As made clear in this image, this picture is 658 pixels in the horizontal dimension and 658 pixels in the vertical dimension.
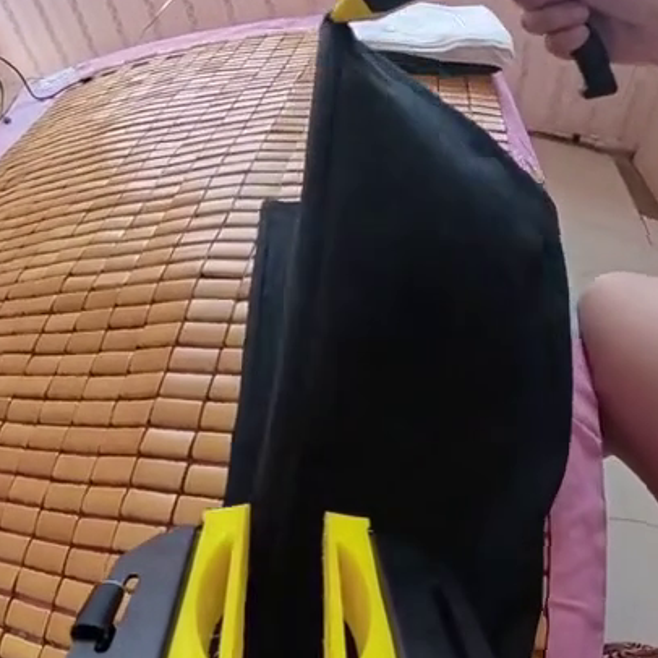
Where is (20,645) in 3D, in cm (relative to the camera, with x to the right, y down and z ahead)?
(-21.9, 19.9, 21.4)

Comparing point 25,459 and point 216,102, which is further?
point 216,102

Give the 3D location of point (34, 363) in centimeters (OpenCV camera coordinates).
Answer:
(-27.3, 1.3, 38.2)

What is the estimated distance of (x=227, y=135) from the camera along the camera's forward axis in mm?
601

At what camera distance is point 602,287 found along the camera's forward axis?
380 millimetres

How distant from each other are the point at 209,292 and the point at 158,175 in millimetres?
257

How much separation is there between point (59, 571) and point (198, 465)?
0.129 metres

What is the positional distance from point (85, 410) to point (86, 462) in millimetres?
49

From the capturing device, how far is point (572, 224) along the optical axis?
1.313 metres

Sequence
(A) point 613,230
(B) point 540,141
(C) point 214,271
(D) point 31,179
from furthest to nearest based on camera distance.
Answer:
(B) point 540,141
(A) point 613,230
(D) point 31,179
(C) point 214,271

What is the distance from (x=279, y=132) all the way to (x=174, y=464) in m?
0.451

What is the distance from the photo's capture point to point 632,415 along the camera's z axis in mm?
320

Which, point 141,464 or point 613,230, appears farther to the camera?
point 613,230

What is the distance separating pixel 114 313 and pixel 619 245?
1369mm

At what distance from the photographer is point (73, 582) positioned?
245mm

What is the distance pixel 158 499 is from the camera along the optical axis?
27.8cm

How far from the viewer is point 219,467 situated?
29.2cm

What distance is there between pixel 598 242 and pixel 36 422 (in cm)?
142.5

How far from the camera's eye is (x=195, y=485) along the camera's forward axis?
284 millimetres

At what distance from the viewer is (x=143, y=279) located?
1.393ft

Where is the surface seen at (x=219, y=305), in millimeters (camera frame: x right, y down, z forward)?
(-90, -22, 386)

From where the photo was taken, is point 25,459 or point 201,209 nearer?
point 25,459

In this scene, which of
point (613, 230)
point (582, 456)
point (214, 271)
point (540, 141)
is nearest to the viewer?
point (582, 456)
